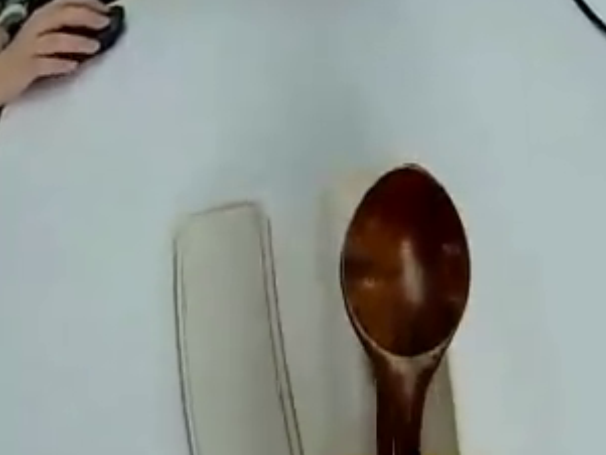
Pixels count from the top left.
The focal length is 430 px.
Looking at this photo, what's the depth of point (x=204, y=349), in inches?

7.9 inches.

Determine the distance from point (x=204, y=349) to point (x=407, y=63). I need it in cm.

21.8 centimetres.

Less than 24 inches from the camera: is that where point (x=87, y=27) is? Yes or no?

Yes.

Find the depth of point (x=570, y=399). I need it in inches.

6.2 inches.

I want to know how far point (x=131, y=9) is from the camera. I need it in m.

0.379 metres.

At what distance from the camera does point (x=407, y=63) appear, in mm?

269 millimetres.

